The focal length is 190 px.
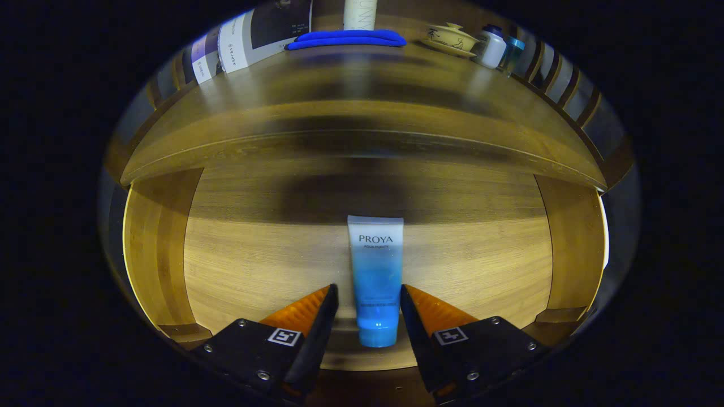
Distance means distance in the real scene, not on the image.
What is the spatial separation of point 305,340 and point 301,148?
0.20 meters

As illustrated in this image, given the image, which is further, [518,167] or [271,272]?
[518,167]

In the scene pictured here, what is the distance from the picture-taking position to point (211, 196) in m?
0.17

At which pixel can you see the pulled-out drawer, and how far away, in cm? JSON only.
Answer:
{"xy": [237, 266], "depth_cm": 15.1}

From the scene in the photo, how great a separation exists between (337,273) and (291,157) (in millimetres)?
144

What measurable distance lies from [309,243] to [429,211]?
11.9 centimetres

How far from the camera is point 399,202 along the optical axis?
0.17 m

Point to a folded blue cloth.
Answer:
(345, 38)

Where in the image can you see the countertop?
(362, 95)

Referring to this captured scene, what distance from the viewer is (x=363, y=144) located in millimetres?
188

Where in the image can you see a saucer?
(448, 49)

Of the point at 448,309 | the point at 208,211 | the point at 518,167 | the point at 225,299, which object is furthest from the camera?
the point at 518,167

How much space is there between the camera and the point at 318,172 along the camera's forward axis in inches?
7.08

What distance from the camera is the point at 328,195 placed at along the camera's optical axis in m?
0.17

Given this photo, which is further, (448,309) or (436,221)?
(436,221)

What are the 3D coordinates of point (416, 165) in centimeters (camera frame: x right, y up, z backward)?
(5.1, 5.5, -18.5)

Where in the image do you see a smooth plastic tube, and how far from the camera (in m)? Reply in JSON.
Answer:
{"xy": [376, 277], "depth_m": 0.140}

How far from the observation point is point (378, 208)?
172mm

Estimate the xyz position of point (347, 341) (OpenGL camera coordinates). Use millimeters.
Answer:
(-20, -147, -137)

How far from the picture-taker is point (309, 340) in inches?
2.88

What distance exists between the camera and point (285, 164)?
181mm

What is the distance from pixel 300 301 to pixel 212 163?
9.18 inches
